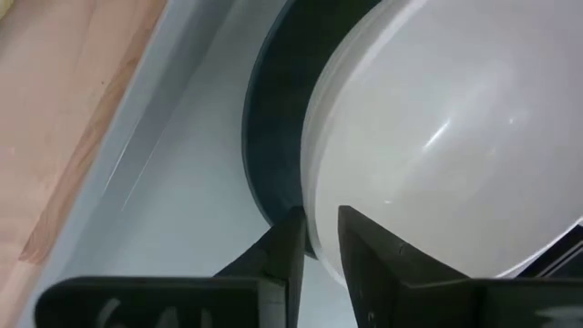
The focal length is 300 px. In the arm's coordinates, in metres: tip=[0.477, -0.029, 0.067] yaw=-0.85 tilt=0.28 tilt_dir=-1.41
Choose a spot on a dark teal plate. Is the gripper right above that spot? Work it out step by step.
Dark teal plate: at (272, 137)
Going straight down, the gripper lands at: (320, 216)
Offset right in the picture ≈ -0.010 m
Offset up in the picture ≈ 0.016 m
Picture right, in the arm's axes = (cos(yaw), sin(yaw)) = (cos(-0.85), sin(-0.85)) = (0.660, -0.751)
Picture up, in the arm's axes = (-sin(yaw), cos(yaw)) = (0.751, 0.660)
Move = offset right × picture right + offset up × picture up = -0.010 × (0.660, -0.751) + 0.016 × (0.751, 0.660) = (0.005, 0.018) m
Goal = tip + move = (0.477, -0.029) + (0.005, 0.018) = (0.482, -0.011) m
Distance to move = √(0.005² + 0.018²) = 0.019 m
Lined up (within 0.02 m)? 0.019 < 0.02, so yes
